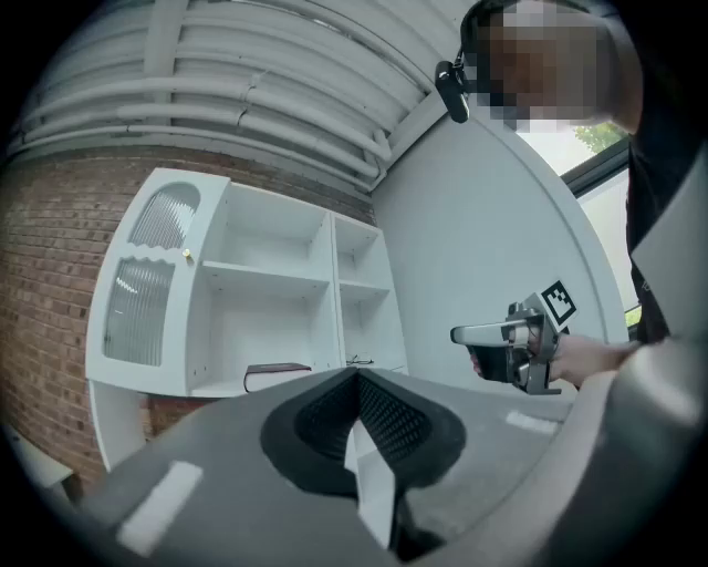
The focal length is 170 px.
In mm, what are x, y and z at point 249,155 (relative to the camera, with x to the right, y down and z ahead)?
(-720, -875, 858)

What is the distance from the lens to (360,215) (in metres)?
1.261

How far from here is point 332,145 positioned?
0.874 m

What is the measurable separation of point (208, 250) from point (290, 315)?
1.267 ft

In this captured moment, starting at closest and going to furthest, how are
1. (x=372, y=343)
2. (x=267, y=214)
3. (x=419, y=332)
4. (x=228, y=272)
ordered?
(x=228, y=272)
(x=267, y=214)
(x=372, y=343)
(x=419, y=332)

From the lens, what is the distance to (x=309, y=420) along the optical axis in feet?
0.198

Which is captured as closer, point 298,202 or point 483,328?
point 483,328

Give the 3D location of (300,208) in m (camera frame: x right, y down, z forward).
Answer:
(-0.217, -0.298, 0.613)

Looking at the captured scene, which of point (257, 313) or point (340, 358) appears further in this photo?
point (257, 313)

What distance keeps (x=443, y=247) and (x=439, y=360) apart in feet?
2.066

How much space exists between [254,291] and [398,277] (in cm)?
86.8

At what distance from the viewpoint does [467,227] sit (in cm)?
76.2

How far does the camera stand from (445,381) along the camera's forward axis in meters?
0.758

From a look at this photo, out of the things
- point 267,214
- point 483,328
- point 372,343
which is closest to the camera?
point 483,328

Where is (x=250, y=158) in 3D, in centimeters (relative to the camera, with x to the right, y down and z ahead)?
(-71.2, -85.2, 86.9)

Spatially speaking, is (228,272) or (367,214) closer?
(228,272)

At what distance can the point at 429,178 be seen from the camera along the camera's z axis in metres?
0.958

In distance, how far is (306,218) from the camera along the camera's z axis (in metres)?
0.667

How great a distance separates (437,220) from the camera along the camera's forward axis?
0.909 metres

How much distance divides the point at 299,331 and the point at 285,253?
1.189 feet

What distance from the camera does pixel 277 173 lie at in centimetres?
95.2

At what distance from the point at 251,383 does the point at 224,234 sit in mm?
568

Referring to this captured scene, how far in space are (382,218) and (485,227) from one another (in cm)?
78.7
